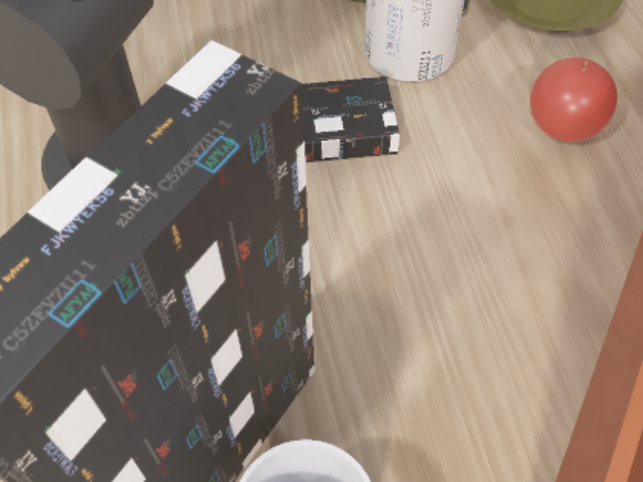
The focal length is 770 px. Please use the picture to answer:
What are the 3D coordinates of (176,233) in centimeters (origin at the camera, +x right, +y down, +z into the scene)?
(-5.7, -0.3, 30.2)

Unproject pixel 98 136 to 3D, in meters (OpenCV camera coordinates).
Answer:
(-0.172, -0.080, 0.597)

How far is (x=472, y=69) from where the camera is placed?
762 millimetres

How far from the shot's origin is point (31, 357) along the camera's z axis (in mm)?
262

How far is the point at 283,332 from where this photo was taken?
1.558 feet

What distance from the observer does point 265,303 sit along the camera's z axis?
42.4 cm

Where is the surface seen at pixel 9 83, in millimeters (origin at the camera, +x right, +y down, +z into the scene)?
(-219, -111, 545)

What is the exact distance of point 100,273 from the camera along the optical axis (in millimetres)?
281

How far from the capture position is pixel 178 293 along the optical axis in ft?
1.07

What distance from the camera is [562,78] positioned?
2.173 feet

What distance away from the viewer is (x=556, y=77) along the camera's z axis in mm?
666

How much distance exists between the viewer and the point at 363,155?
0.70 meters
